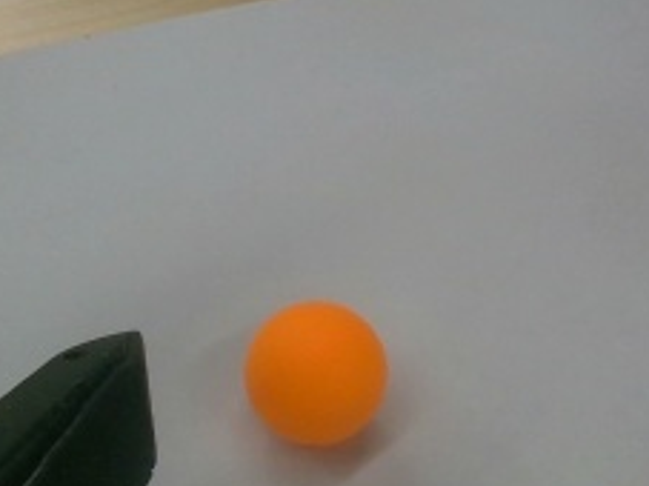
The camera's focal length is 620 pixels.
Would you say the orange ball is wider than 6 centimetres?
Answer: No.
